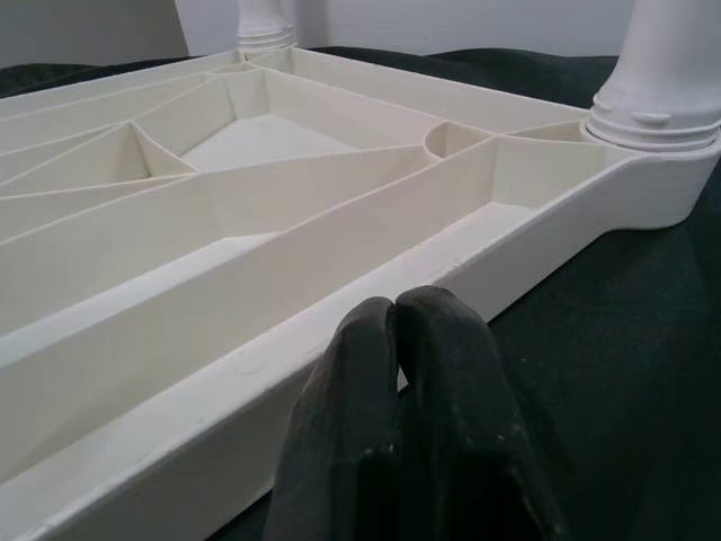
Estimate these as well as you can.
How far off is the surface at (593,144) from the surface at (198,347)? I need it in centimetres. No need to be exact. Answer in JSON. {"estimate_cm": 16}
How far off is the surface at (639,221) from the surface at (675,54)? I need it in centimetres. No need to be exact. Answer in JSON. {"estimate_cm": 6}
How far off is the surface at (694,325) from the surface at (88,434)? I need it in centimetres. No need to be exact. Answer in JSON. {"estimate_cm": 18}
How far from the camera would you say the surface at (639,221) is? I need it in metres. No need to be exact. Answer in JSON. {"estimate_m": 0.19}
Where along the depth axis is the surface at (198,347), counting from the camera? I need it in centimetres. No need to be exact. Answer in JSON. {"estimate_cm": 14}
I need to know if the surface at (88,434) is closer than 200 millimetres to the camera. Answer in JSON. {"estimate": true}
